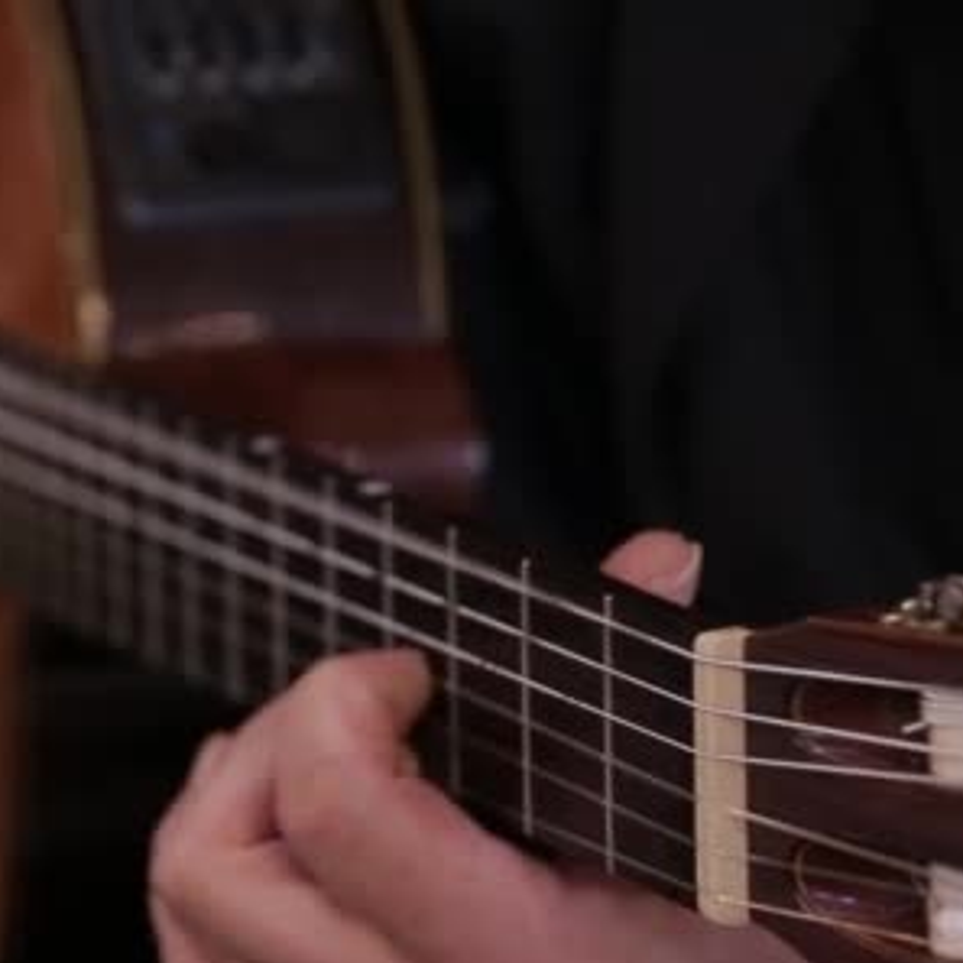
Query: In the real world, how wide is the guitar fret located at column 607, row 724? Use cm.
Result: 0.2 cm
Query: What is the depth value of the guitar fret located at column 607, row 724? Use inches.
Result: 31.0 in
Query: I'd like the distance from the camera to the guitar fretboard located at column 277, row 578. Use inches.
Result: 35.1 in
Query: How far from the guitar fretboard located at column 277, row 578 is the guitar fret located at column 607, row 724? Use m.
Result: 0.120 m
